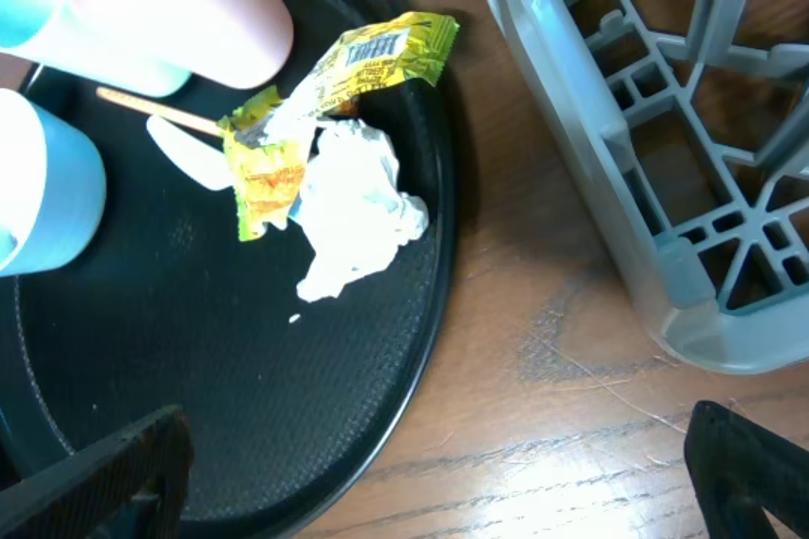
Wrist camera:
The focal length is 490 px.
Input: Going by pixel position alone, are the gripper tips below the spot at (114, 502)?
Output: no
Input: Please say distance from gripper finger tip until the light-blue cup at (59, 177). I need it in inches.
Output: about 11.9 in
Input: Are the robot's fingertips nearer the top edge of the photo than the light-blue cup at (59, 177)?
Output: no
